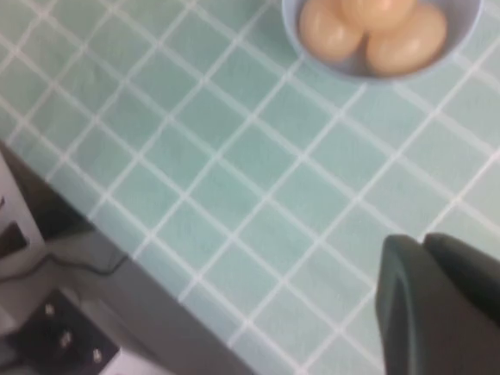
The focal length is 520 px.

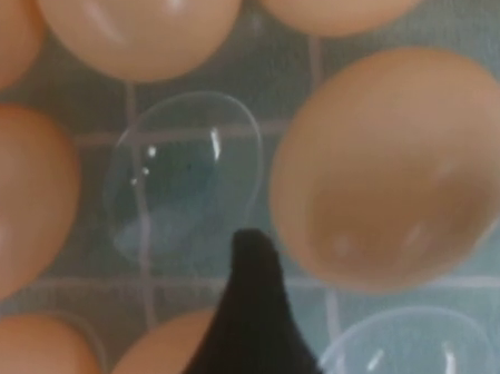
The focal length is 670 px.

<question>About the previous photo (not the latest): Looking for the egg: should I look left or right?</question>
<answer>right</answer>
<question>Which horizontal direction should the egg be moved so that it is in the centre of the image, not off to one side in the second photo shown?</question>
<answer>left</answer>
